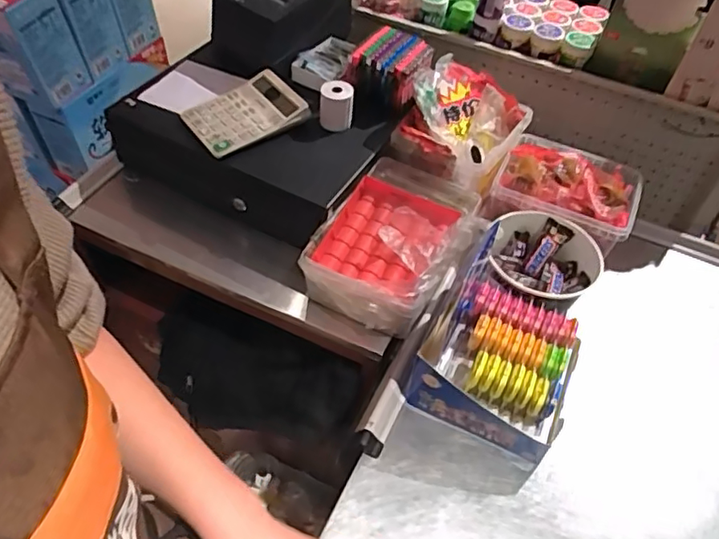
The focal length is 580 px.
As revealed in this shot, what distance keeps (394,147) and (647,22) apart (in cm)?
47.6

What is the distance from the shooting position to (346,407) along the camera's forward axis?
0.855 metres

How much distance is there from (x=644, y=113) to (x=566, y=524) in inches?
28.35

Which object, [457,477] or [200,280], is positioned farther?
[200,280]

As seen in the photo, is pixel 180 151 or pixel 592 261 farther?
pixel 180 151

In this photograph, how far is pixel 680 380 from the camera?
795 millimetres

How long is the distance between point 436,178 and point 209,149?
33.8 cm

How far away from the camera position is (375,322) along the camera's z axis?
75.9 centimetres

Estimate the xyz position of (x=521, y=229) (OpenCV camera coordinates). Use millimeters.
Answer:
(233, -57, 839)

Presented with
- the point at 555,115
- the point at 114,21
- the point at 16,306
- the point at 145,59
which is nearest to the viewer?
the point at 16,306

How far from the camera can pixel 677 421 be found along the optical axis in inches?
29.66

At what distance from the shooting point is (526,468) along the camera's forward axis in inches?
27.00

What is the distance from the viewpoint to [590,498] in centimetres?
67.8

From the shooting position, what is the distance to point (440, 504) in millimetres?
650

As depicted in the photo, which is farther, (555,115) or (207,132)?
(555,115)

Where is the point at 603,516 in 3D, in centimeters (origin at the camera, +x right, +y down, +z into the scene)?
(27.7, 28.2, 66.5)

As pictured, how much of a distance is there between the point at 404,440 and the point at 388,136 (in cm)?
44.9

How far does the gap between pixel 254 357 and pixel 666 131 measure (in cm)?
81.5

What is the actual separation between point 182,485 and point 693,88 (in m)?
1.001

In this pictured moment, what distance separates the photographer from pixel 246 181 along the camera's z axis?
841 mm

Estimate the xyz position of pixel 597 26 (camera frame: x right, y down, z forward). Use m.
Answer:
(0.443, -0.452, 1.088)

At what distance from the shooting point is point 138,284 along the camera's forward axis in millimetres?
1011

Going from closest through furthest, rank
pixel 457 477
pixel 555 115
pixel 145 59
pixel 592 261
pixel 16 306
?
1. pixel 16 306
2. pixel 457 477
3. pixel 592 261
4. pixel 555 115
5. pixel 145 59
